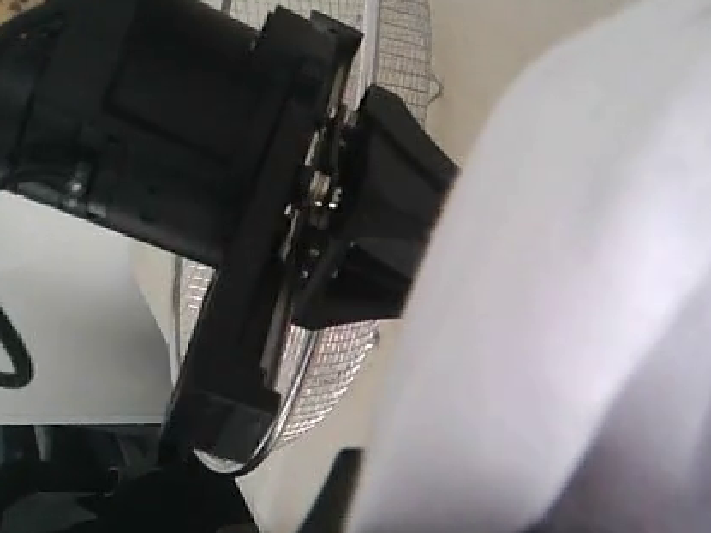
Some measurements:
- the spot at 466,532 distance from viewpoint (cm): 8.8
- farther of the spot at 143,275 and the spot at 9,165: spot at 143,275
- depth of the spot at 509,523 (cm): 9.3
